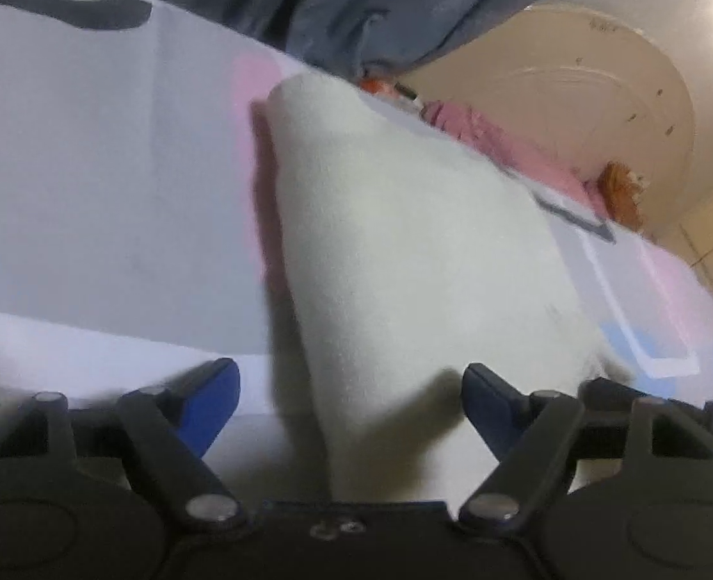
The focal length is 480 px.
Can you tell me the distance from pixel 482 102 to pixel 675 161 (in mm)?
1142

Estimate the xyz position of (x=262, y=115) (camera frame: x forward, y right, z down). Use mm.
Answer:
(191, -40, -74)

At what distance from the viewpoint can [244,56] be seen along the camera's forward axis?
213 millimetres

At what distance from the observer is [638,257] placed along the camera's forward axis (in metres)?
0.498

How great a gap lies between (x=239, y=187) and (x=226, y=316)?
0.052 metres

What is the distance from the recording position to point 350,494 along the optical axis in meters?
0.121

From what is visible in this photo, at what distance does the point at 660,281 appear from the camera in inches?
20.11

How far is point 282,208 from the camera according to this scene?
15.9 cm

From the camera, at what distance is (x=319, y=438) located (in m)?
0.133

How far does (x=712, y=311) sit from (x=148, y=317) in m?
0.852

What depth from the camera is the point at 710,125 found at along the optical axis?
5.244ft

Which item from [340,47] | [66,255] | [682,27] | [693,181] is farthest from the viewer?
[693,181]

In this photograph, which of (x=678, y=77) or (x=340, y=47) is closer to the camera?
(x=340, y=47)

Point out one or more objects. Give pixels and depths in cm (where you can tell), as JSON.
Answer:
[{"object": "bedsheet", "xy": [46, 131], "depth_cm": 11.5}, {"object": "cream garment", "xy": [404, 259]}]

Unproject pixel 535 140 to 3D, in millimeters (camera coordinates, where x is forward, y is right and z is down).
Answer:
(1510, 623, -510)

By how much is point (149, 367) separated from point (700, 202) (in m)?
2.747

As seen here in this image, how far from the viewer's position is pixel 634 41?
3.957 ft

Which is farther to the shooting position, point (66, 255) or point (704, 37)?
point (704, 37)
